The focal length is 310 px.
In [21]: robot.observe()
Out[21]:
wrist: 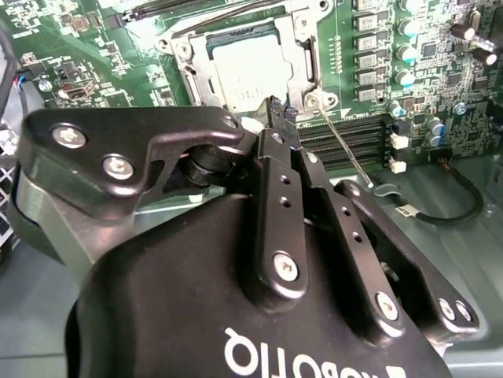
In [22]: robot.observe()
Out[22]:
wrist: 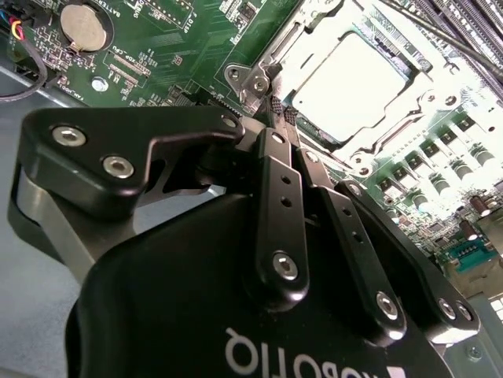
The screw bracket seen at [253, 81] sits 14.8cm from the camera.
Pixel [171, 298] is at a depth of 6.0cm.
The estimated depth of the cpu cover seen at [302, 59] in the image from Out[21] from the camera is 18.1cm.
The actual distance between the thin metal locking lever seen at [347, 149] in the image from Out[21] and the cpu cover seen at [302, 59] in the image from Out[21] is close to 6.9cm.
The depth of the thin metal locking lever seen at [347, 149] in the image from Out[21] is 21.3cm.
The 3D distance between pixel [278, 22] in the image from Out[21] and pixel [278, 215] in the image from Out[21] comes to 12.9cm.
